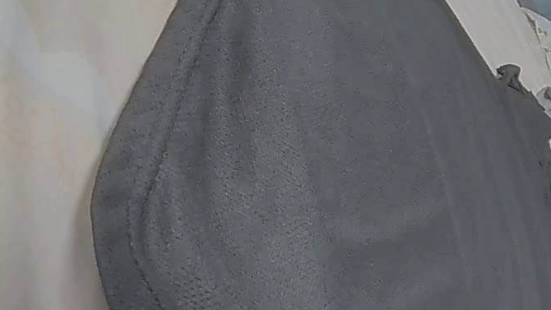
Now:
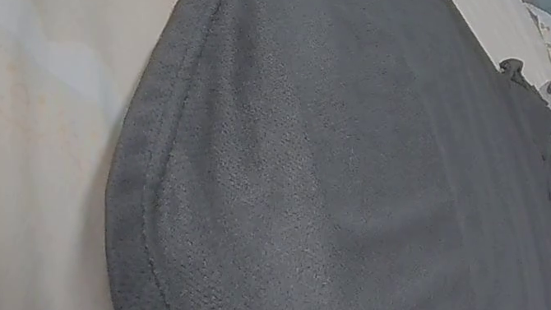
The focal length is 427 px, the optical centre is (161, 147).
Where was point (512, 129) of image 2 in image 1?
[509, 135]
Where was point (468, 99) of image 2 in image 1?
[465, 106]
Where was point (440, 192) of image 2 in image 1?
[436, 200]
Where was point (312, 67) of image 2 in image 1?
[307, 76]
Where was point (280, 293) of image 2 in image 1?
[274, 304]
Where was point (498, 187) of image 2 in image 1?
[495, 193]
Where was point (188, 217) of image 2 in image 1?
[181, 229]
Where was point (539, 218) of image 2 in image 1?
[535, 224]
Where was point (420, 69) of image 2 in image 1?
[417, 76]
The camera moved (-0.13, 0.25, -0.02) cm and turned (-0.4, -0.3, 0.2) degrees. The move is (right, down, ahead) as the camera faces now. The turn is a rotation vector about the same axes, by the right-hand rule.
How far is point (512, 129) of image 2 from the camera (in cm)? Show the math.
Match in image 1: (509, 135)
Lens distortion: too large to triangulate
Depth by eye ~ 38.7 cm
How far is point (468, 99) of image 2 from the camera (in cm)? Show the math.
Match in image 1: (465, 106)
Lens distortion: too large to triangulate
Depth by eye ~ 31.2 cm
